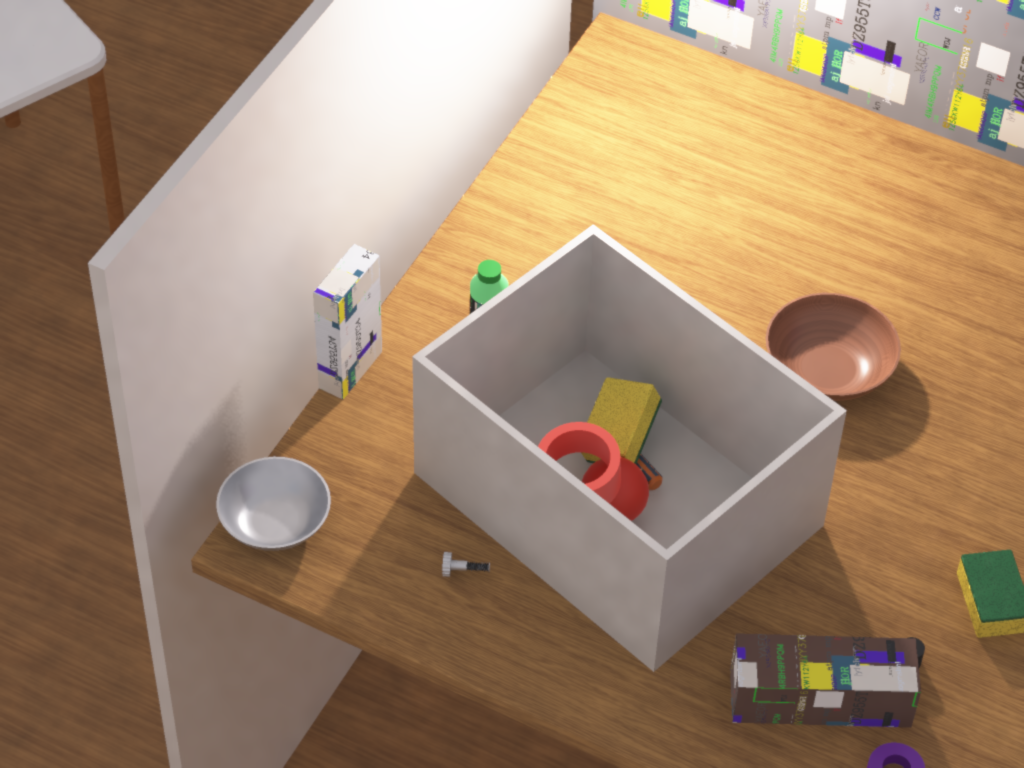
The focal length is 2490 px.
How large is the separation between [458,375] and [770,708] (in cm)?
53.9

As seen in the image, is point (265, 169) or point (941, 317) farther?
point (941, 317)

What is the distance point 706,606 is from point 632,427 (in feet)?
0.842

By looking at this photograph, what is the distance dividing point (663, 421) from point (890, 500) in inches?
11.63

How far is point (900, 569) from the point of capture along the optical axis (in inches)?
116.69

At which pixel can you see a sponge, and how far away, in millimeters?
(992,592), 2900 millimeters

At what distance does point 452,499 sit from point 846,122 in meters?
0.855

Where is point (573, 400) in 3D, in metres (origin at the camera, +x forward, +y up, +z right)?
(3.115, -0.021, 0.077)

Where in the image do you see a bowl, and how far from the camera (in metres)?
(835, 343), 3.181 metres

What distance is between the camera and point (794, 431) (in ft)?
9.572

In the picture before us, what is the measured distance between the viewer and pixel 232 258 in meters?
2.870

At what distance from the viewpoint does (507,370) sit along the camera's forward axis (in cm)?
304.3

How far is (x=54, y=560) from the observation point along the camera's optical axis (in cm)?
398.0

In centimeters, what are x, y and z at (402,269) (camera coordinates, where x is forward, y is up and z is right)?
(340.0, 15.6, -14.9)

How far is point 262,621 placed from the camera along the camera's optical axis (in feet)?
11.230

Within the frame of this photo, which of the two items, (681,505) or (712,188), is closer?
(681,505)

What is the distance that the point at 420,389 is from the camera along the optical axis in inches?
114.29

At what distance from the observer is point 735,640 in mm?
2815

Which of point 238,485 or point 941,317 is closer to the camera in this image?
point 238,485
